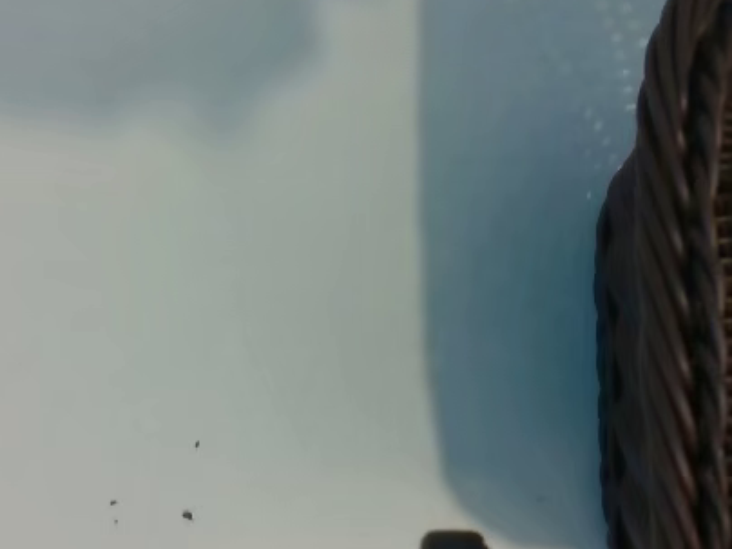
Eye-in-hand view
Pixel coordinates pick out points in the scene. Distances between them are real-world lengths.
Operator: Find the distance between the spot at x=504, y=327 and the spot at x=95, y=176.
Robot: 4.9 inches
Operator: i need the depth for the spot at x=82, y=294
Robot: 10.1 inches
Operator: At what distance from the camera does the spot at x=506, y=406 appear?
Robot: 11.1 inches
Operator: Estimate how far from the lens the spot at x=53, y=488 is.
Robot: 10.0 inches
